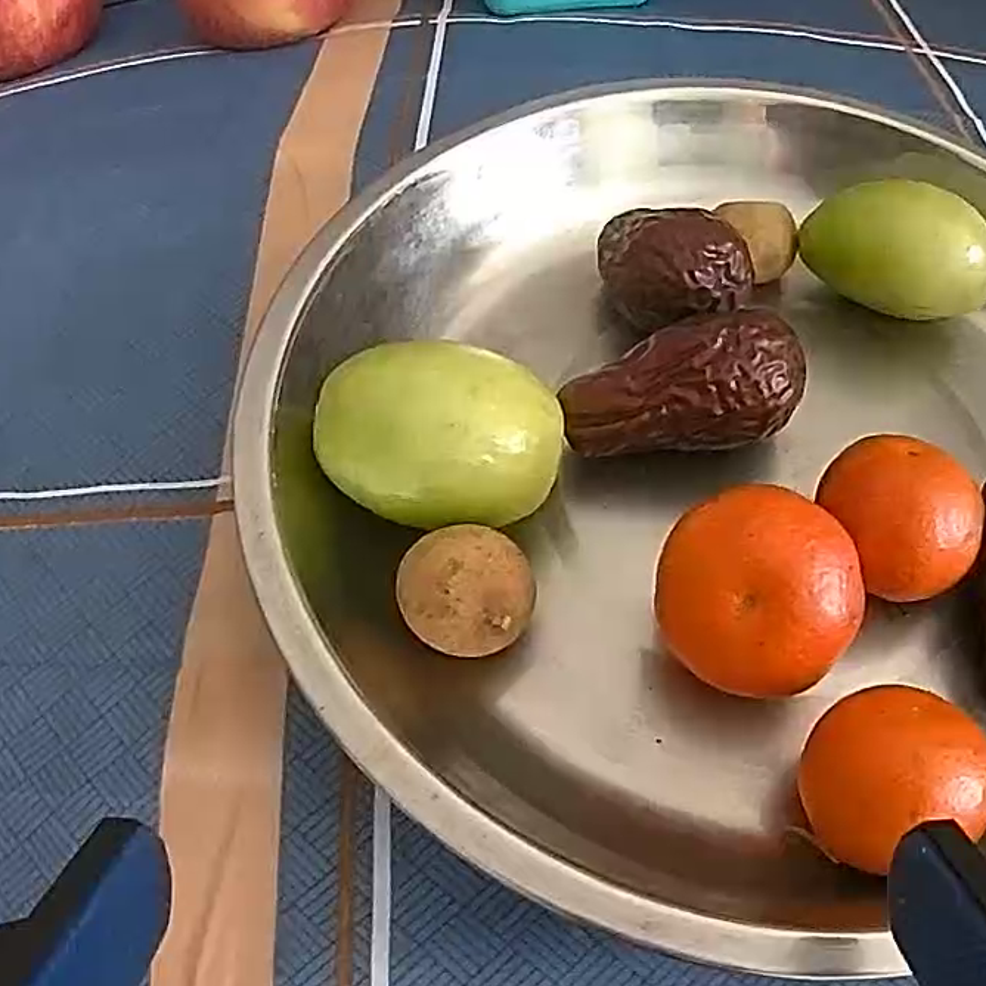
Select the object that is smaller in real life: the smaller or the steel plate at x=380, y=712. The smaller.
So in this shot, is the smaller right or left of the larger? Right.
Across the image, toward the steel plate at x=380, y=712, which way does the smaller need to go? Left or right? Left.
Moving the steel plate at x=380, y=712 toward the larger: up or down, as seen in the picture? Up.
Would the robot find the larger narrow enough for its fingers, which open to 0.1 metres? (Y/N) Y.
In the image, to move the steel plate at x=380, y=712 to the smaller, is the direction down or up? Up.
